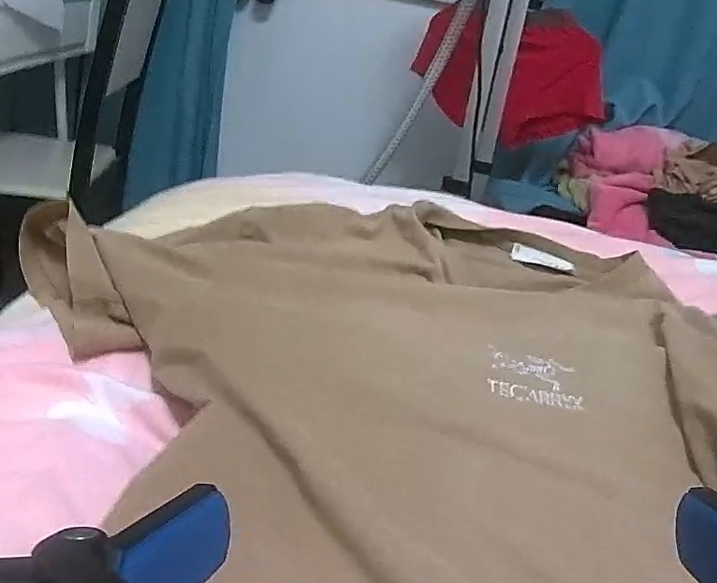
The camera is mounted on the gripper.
### Point to the tan T-shirt, then give the depth in mm.
(x=411, y=423), 374 mm

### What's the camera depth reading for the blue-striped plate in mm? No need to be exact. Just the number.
blue-striped plate not visible

### Give me the depth of the red garment. Use mm. No need to be exact. Just the number.
1300

### Is pixel (x=130, y=180) more remote from the camera than pixel (x=411, y=425)? True or false?
true

